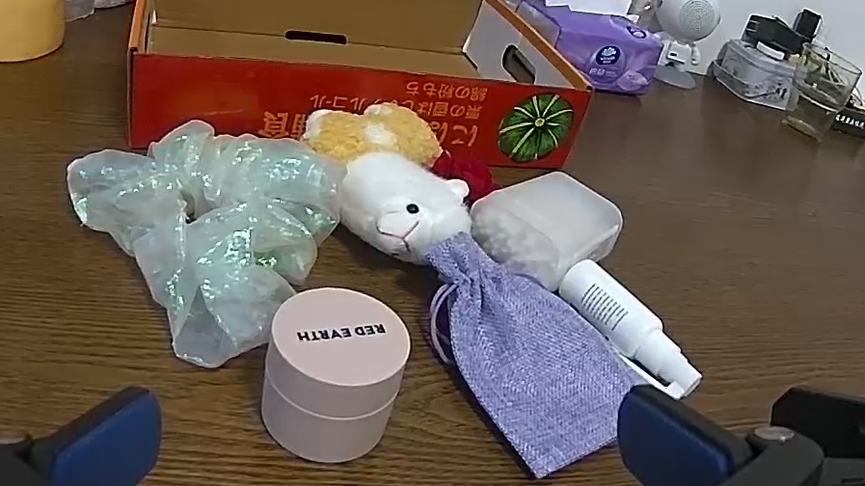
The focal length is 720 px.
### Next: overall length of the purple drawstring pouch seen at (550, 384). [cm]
It comes to about 13.0 centimetres.

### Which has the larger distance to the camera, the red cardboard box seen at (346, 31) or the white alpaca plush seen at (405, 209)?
Farther: the red cardboard box

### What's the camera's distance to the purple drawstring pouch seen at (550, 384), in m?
Roughly 0.350 metres.

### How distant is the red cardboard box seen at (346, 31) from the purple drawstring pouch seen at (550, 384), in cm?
About 44.5 centimetres, straight-line.

